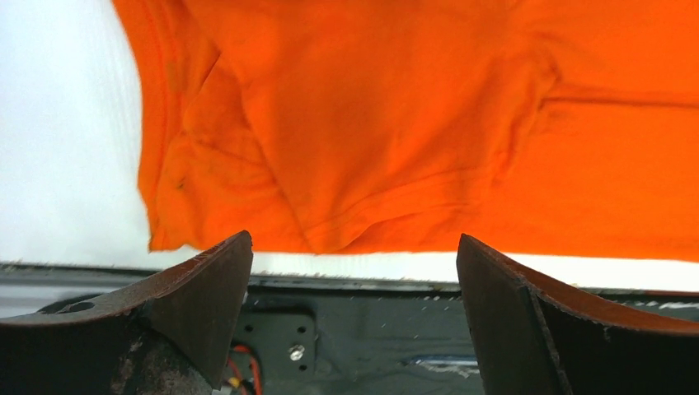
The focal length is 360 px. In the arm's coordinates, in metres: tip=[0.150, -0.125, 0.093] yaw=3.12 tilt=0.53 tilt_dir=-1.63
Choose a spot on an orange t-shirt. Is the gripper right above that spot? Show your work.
Orange t-shirt: pixel (368, 125)
Spot straight below the gripper: (350, 183)
Gap right in the picture ~ 0.010 m
Gap up in the picture ~ 0.037 m
Picture right, in the arm's axes = (cos(yaw), sin(yaw)) = (cos(3.12), sin(3.12)) = (-1.000, 0.022)
Picture up, in the arm's axes = (-sin(yaw), cos(yaw)) = (-0.022, -1.000)
Move = gap right * picture right + gap up * picture up = 0.010 * (-1.000, 0.022) + 0.037 * (-0.022, -1.000) = (-0.011, -0.037) m
New position = tip + move = (0.150, -0.125) + (-0.011, -0.037) = (0.139, -0.162) m
Distance to move = sqrt((-0.011)**2 + (-0.037)**2) = 0.039 m
Lined up (within 0.02 m)? 0.039 >= 0.02, so no
